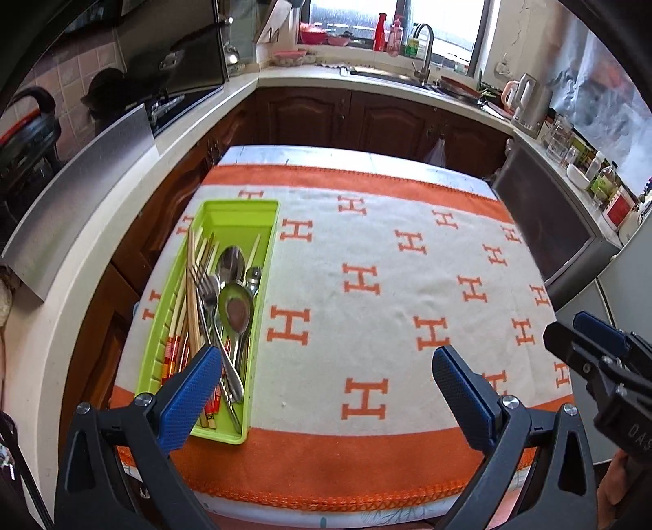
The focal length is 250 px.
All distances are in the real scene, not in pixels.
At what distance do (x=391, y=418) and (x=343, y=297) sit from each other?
0.155 metres

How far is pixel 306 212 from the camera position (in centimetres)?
39.0

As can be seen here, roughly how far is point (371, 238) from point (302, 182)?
6.91 inches

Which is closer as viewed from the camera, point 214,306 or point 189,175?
point 214,306

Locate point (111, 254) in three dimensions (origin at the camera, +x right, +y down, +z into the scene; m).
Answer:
(-0.280, -0.028, 0.238)

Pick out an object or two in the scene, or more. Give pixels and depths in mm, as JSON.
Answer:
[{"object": "steel fork", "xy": [208, 294], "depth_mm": 263}]

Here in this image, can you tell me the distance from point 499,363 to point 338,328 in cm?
22.7

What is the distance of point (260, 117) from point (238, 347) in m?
0.922

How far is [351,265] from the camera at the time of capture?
0.336m

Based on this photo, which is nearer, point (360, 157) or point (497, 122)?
point (360, 157)

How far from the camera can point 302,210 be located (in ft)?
1.286

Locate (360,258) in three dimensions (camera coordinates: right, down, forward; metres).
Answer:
(0.050, -0.024, 0.344)

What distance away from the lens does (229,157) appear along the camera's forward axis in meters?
0.493

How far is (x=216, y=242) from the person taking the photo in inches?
13.09

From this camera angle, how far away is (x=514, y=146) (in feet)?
2.429

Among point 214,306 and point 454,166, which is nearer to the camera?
point 214,306

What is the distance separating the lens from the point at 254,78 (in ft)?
2.199

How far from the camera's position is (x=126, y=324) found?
0.983 ft
